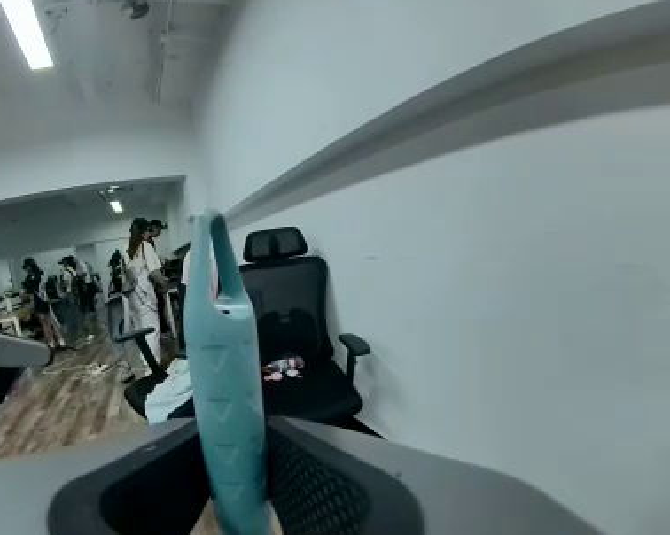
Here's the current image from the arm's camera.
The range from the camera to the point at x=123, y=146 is 91.4 in.
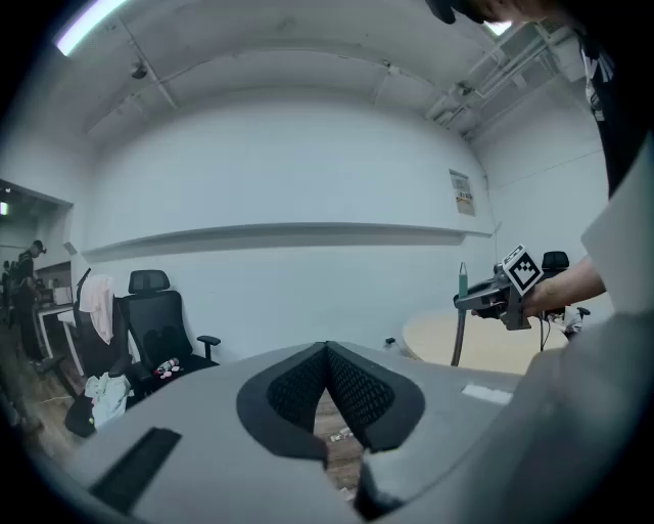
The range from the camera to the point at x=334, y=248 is 50.6 in.
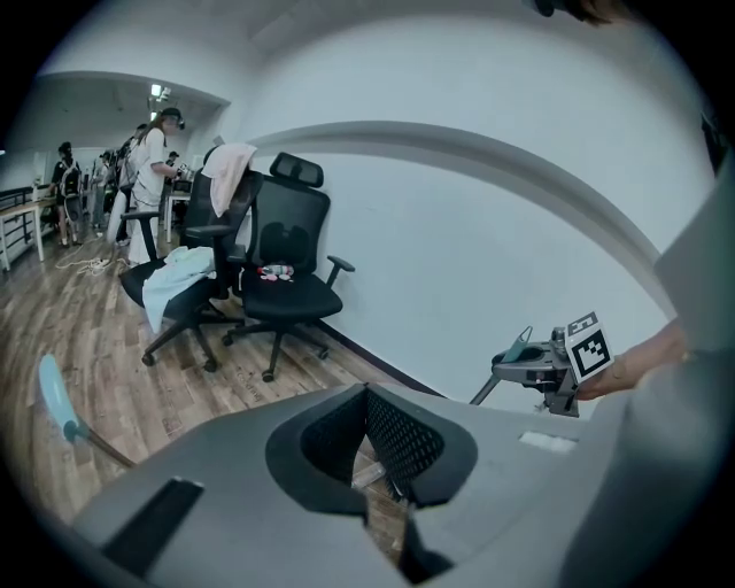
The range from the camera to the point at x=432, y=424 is 2.2 in.
